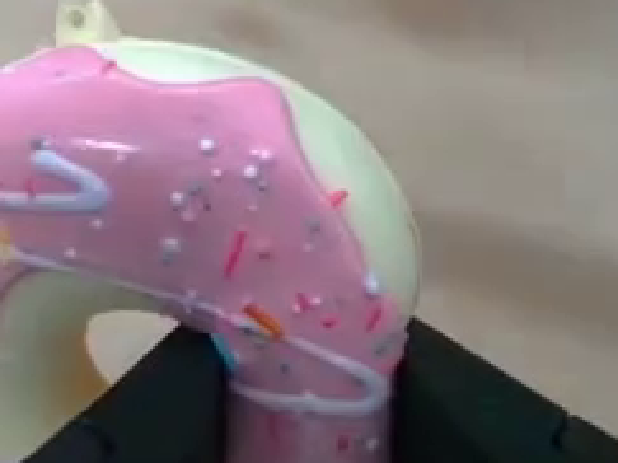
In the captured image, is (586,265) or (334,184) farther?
(586,265)

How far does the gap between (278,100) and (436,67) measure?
0.144 metres

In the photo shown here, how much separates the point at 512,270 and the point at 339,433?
132 mm

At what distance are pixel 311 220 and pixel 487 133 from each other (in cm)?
14.3

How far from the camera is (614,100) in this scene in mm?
213

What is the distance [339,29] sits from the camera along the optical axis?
24.3 centimetres

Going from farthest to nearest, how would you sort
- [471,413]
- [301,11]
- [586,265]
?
[301,11] → [586,265] → [471,413]

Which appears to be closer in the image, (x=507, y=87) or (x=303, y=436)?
(x=303, y=436)

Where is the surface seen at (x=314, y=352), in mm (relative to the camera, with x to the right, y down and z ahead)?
(0, 13, 91)

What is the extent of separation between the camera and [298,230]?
0.090 meters

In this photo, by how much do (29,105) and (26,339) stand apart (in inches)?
1.16

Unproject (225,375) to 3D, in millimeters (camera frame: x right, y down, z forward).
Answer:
(-10, 16, 93)

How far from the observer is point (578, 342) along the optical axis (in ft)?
0.679

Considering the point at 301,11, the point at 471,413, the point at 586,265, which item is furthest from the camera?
the point at 301,11

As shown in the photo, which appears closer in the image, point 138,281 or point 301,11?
point 138,281

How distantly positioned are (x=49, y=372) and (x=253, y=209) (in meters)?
0.037

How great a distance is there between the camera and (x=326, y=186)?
91 millimetres

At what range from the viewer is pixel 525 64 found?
22.2 cm

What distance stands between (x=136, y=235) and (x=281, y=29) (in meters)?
0.169

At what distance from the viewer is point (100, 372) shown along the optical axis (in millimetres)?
112

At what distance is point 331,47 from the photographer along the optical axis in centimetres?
24.3

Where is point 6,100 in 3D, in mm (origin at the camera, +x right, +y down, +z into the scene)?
(-36, -15, 94)

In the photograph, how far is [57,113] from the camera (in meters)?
0.093
